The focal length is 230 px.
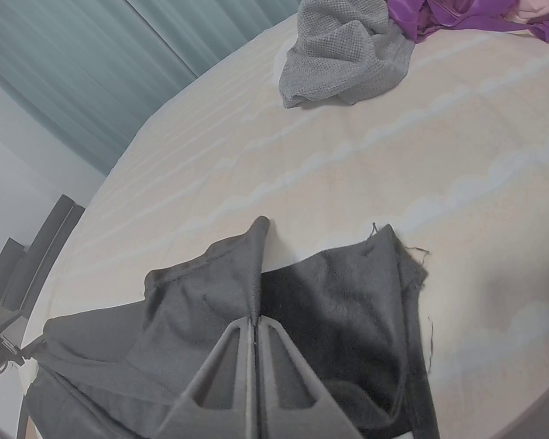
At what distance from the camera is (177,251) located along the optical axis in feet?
0.73

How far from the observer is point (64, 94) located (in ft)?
4.28

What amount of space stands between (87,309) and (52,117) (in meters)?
2.50

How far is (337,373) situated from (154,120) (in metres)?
1.25

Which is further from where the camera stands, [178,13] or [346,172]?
[178,13]

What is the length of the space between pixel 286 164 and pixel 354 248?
4.50 inches

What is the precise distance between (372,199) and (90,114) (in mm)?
2373

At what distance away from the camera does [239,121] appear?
32.1cm

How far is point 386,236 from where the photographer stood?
11.2 centimetres

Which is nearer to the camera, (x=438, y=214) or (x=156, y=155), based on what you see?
(x=438, y=214)

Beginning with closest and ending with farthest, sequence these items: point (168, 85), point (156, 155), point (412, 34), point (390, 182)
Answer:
point (390, 182) → point (412, 34) → point (156, 155) → point (168, 85)

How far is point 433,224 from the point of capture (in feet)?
0.37

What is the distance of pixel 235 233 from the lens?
191mm

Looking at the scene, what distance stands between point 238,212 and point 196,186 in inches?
4.30

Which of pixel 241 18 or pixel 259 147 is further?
pixel 241 18

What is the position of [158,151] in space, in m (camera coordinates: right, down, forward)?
(-0.296, -0.173, 0.517)

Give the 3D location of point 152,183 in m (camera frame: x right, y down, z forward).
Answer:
(-0.240, -0.069, 0.401)

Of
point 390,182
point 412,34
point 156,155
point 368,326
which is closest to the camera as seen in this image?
point 368,326

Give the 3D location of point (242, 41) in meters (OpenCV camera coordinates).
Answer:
(-0.164, -1.051, 1.102)

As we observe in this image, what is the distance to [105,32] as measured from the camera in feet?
3.17

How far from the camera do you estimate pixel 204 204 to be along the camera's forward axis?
0.802 ft

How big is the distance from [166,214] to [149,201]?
0.315ft

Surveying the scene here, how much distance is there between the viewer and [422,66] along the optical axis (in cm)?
17.9
